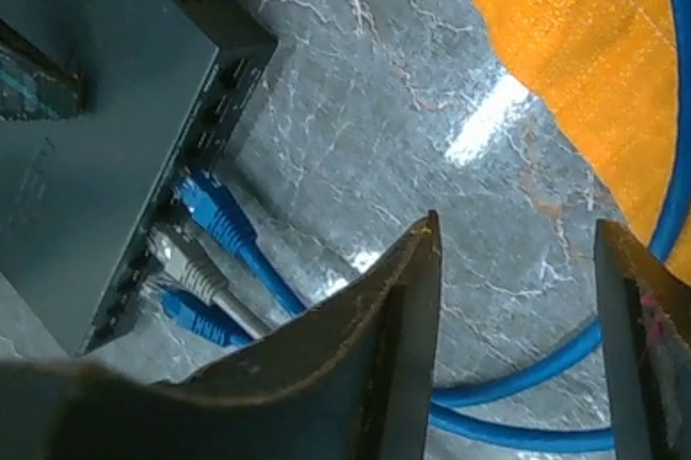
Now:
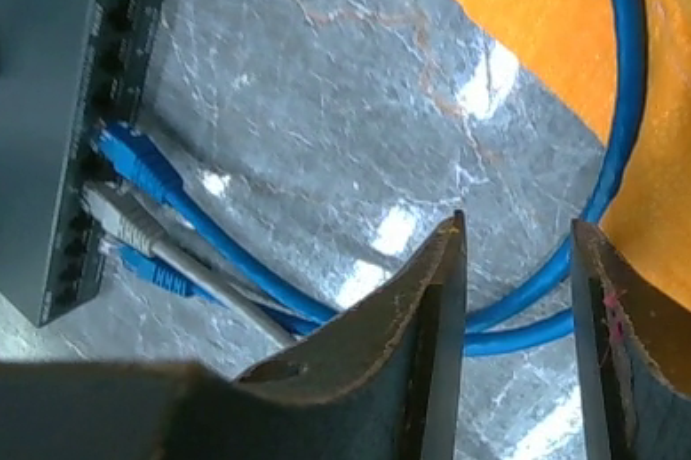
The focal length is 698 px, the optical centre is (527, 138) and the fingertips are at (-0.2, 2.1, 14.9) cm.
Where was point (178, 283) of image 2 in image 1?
[217, 332]
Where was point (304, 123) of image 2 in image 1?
[392, 198]
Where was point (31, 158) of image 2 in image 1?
[104, 194]
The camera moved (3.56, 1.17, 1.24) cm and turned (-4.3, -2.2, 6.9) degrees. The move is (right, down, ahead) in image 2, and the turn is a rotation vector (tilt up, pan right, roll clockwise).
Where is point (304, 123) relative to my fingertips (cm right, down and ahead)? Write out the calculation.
Same point in image 1: (392, 198)
Lens distortion: small
With the camera's turn undone = (392, 198) rotated by (4.3, 2.2, -6.9) degrees = (425, 159)
Parallax in x = 425 - 304 = 121 px
Pixels from centre = 425 - 527 = -102 px
Depth = (focal length * move right - pixels from centre * move ahead) / parallax = (698 * 3.56 - (-102) * 1.24) / 121 = (2484.88 - (-126.48)) / 121 = 2611.36 / 121 = 21.6 cm
Right of the camera = (x - centre x) * depth / focal length = (304 - 527) * 21.6 / 698 = -6.9 cm
Down from the camera = (y - centre y) * depth / focal length = (123 - 138) * 21.6 / 698 = -0.5 cm
Offset = (right, down, depth) - fingertips = (-6.9, -0.5, 21.6) - (-0.2, 2.1, 14.9) = (-6.7, -2.6, 6.7) cm
Between the fingers? no
